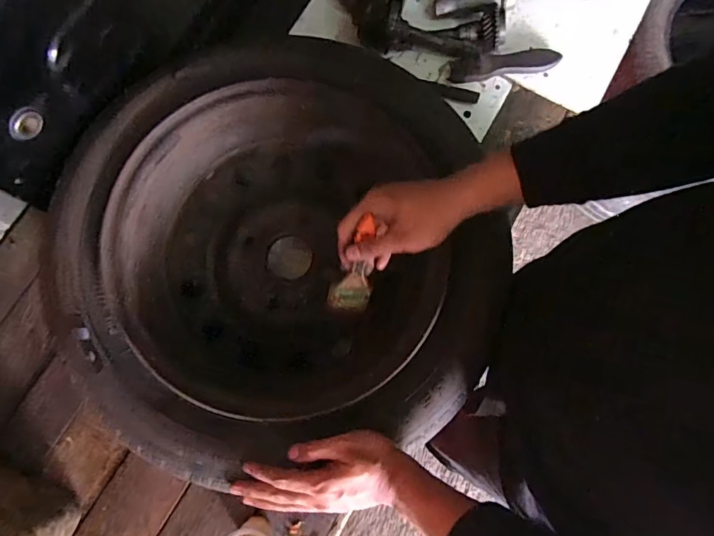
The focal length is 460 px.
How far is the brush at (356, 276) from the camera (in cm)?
50.8
